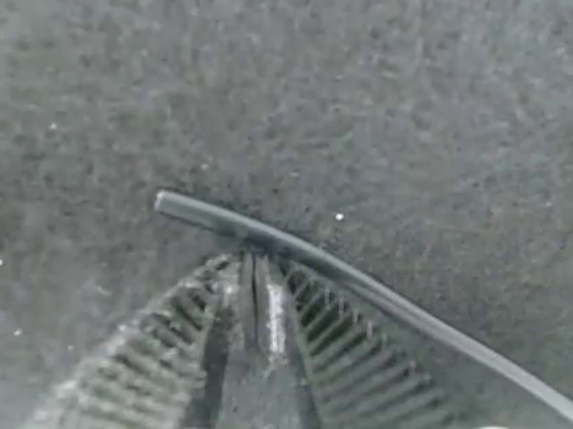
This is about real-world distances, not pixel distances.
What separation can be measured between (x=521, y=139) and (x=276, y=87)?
0.145 ft

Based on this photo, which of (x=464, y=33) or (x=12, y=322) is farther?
(x=12, y=322)

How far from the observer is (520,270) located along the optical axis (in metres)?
0.117

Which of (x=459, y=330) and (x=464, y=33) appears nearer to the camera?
(x=464, y=33)

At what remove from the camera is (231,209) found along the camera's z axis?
0.373 ft

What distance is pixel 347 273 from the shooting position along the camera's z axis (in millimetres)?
118

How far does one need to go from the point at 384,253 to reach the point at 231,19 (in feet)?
0.166

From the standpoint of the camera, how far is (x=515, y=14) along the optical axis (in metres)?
0.101

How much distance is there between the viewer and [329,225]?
11.4 cm

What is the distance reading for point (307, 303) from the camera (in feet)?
0.361

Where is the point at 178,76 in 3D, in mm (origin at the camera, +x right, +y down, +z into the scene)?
(-18, -23, 105)

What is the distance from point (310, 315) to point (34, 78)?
0.203 feet

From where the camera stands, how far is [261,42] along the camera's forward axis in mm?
102

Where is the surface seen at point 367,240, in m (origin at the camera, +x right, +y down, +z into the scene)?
(0.015, 0.005, 0.115)

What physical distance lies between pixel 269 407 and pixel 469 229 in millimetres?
52

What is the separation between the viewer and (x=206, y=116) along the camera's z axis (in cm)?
10.7
